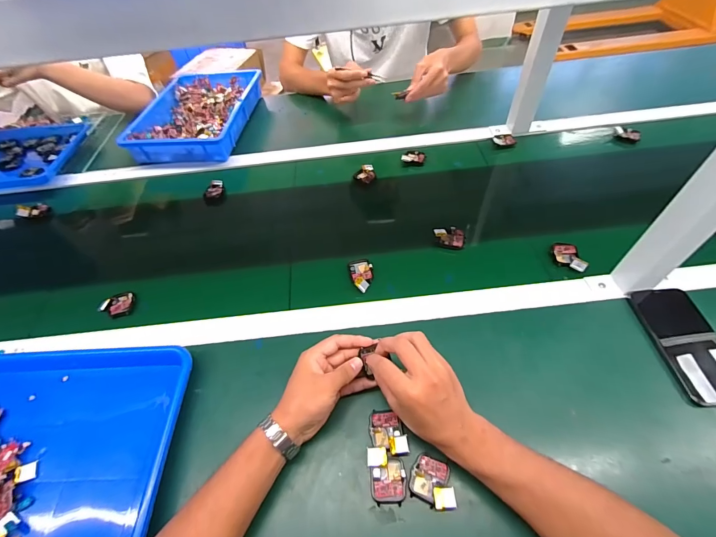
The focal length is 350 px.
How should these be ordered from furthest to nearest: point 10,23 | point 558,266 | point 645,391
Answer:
point 558,266 > point 645,391 > point 10,23

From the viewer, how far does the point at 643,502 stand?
362mm

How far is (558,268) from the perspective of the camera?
21.53 inches

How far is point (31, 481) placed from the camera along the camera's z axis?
39.5cm

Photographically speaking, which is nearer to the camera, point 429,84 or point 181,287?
point 181,287

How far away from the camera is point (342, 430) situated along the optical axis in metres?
0.42

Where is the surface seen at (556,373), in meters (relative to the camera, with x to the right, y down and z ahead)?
(0.252, 0.134, 0.444)

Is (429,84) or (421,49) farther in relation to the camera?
(421,49)

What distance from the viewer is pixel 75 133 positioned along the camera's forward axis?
2.742 ft

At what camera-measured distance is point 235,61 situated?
84.58 inches

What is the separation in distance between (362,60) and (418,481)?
104.5 centimetres

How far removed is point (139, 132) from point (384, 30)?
2.216ft

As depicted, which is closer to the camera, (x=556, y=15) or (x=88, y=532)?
(x=88, y=532)

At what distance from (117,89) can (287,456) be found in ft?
3.07

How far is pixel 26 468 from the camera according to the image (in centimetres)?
40.0

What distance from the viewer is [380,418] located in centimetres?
41.7

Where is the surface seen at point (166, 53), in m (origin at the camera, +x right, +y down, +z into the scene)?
(-1.145, -1.280, 2.048)

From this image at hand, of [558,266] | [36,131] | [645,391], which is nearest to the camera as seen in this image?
[645,391]

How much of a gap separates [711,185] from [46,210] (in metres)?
1.07

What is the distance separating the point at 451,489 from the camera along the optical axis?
1.198 feet

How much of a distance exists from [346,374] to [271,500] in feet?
0.51

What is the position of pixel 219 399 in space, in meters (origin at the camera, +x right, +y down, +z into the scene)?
(-0.184, 0.174, 0.454)

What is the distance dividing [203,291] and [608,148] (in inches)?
34.80
